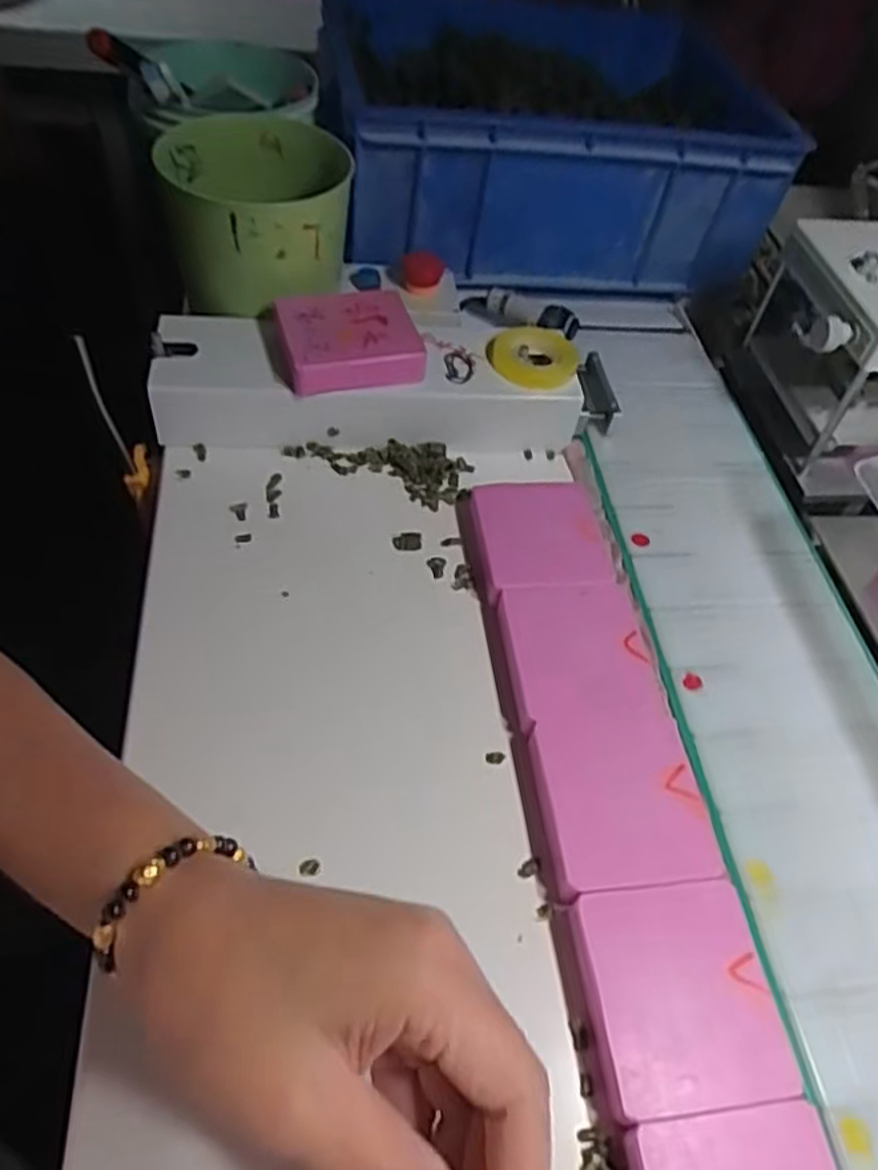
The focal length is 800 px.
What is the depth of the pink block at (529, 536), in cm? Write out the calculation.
Edges: (466, 548), (600, 525)
True size ≈ 7.6 cm
Size in pixels = √((600 − 466)² + (548 − 525)²) = 136 px
Distance = focal length × true size ÷ size in pixels = 800 × 7.6 ÷ 136 = 44.7 cm
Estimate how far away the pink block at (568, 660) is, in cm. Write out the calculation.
Edges: (505, 664), (642, 631)
True size ≈ 7.1 cm
Size in pixels = √((642 − 505)² + (664 − 631)²) = 141 px
Distance = focal length × true size ÷ size in pixels = 800 × 7.1 ÷ 141 = 40.3 cm
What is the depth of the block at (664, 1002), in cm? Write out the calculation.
Edges: (632, 890), (710, 1113)
True size ≈ 9.1 cm
Size in pixels = √((710 − 632)² + (1113 − 890)²) = 236 px
Distance = focal length × true size ÷ size in pixels = 800 × 9.1 ÷ 236 = 30.8 cm
